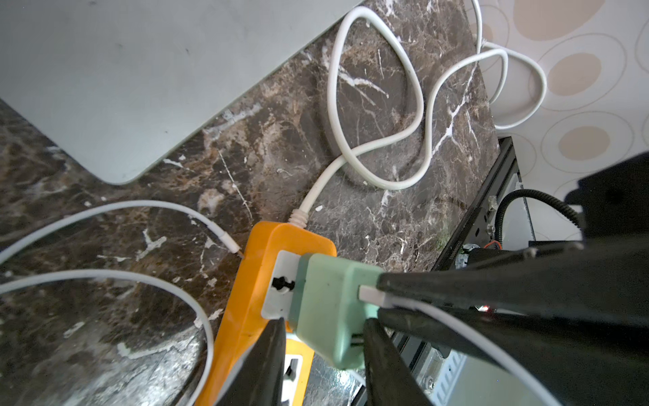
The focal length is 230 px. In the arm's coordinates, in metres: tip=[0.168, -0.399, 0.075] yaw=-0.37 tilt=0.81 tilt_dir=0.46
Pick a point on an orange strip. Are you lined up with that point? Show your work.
Orange strip: pixel (253, 280)
Going straight down, the gripper lands at: (321, 331)
Gap right in the image ≈ -0.017 m
Gap up in the image ≈ 0.015 m
Image right, in the arm's axes = (cos(yaw), sin(yaw)) = (cos(-0.37), sin(-0.37)) = (0.932, -0.362)
Image up, in the arm's axes = (-sin(yaw), cos(yaw)) = (0.362, 0.932)
Move = gap right × image right + gap up × image up = -0.017 × (0.932, -0.362) + 0.015 × (0.362, 0.932) = (-0.010, 0.020) m
New position = tip + move = (0.168, -0.399) + (-0.010, 0.020) = (0.158, -0.379) m
Distance to move = √((-0.010)² + 0.020²) = 0.022 m
Lined up (within 0.02 m)? 0.022 ≥ 0.02, so no
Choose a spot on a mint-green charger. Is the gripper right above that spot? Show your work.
Mint-green charger: pixel (330, 308)
Going straight down, the gripper lands at: (321, 331)
Gap right in the image ≈ 0.004 m
Gap up in the image ≈ 0.008 m
Image right, in the arm's axes = (cos(yaw), sin(yaw)) = (cos(-0.37), sin(-0.37)) = (0.932, -0.362)
Image up, in the arm's axes = (-sin(yaw), cos(yaw)) = (0.362, 0.932)
Move = gap right × image right + gap up × image up = 0.004 × (0.932, -0.362) + 0.008 × (0.362, 0.932) = (0.007, 0.006) m
New position = tip + move = (0.168, -0.399) + (0.007, 0.006) = (0.175, -0.393) m
Distance to move = √(0.007² + 0.006²) = 0.009 m
Lined up (within 0.02 m)? 0.009 < 0.02, so yes
